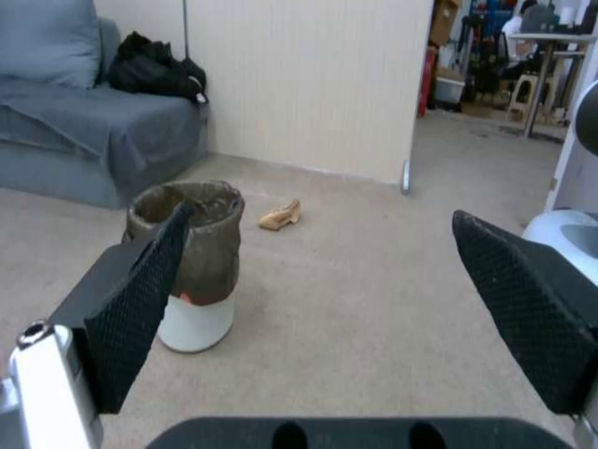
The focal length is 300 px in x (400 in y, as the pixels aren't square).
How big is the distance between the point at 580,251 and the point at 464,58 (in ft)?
18.292

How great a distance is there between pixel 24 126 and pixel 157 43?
0.710 m

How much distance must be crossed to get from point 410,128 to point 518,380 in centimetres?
117.2

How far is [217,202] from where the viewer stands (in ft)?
2.676

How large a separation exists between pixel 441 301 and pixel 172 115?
130.1 centimetres

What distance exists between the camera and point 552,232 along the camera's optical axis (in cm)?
80.6

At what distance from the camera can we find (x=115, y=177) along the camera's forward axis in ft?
3.917

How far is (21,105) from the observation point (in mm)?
1184

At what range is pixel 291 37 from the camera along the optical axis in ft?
5.453

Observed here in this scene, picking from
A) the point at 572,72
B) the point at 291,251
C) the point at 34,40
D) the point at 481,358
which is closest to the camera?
the point at 481,358

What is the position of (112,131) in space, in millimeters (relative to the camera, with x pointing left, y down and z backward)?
(710, -264, -1142)

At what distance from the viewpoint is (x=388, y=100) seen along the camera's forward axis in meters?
1.670

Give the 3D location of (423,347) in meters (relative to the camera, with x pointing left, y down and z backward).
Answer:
(-0.318, 0.238, -0.801)

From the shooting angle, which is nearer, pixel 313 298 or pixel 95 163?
pixel 313 298

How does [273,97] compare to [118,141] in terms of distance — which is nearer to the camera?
[118,141]

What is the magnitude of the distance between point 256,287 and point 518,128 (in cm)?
396.4

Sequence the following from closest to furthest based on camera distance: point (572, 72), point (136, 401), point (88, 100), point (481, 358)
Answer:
point (136, 401) → point (481, 358) → point (88, 100) → point (572, 72)

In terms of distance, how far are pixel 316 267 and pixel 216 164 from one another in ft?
3.235

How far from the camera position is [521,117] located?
4202 millimetres

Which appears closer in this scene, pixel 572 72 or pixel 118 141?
pixel 118 141

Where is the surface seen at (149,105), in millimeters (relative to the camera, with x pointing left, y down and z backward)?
(679, -403, -1366)

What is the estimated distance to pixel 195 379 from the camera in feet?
2.226

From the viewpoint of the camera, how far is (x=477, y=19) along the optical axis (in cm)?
512.5
